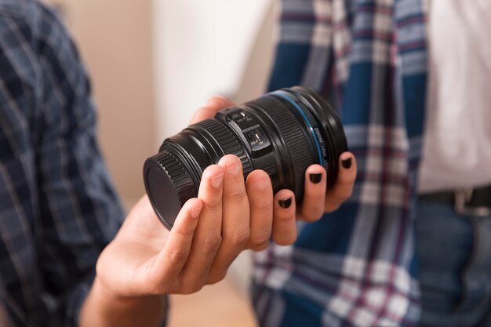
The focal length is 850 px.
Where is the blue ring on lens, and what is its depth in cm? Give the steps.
Position in the image: (304, 118)
Opposite edges: (280, 91), (323, 165)
Span in pixels = √((323 - 280)² + (165 - 91)²) = 86 px
Real span ≈ 5.7 cm
Distance from the camera = focal length · real span / span in pixels = 850 · 5.7 / 86 = 56.3 cm
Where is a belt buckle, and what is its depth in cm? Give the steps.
Position in the image: (464, 201)
Opposite edges: (455, 194), (485, 216)
Span in pixels = √((485 - 455)² + (216 - 194)²) = 37 px
Real span ≈ 3.1 cm
Distance from the camera = focal length · real span / span in pixels = 850 · 3.1 / 37 = 71.2 cm
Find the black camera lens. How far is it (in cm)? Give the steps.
Position in the image: (255, 144)
Opposite edges: (143, 179), (338, 119)
Span in pixels = √((338 - 143)² + (179 - 119)²) = 204 px
Real span ≈ 12.8 cm
Distance from the camera = focal length · real span / span in pixels = 850 · 12.8 / 204 = 53.3 cm
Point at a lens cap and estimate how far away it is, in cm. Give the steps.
Position in the image: (167, 186)
Opposite edges: (161, 151), (171, 227)
Span in pixels = √((171 - 161)² + (227 - 151)²) = 77 px
Real span ≈ 4.7 cm
Distance from the camera = focal length · real span / span in pixels = 850 · 4.7 / 77 = 51.9 cm
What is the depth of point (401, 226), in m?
0.712
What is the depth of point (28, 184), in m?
0.641
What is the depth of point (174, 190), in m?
0.513
